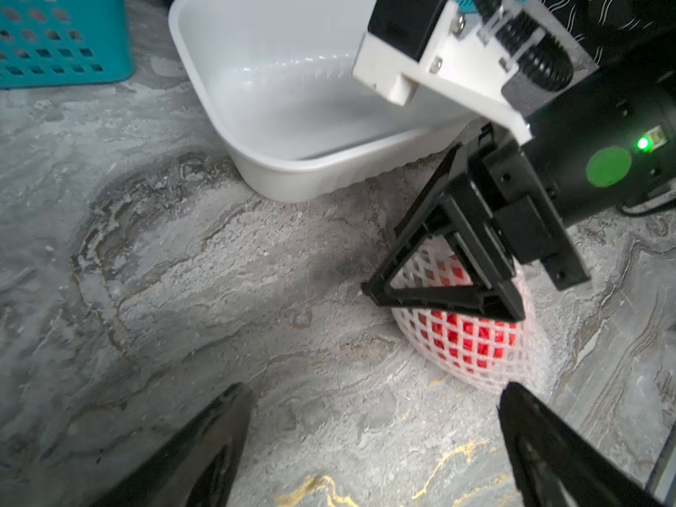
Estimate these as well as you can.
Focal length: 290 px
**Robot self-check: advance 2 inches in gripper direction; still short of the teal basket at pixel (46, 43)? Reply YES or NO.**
YES

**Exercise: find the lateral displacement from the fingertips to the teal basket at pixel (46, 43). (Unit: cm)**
left: 20.7 centimeters

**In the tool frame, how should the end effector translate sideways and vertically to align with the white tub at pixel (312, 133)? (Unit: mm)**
left: 60 millimeters, up: 53 millimeters

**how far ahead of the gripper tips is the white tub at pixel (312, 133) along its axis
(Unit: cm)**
21.1 centimeters

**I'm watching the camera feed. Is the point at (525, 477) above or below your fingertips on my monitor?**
below

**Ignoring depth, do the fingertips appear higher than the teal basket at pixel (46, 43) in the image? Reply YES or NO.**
NO

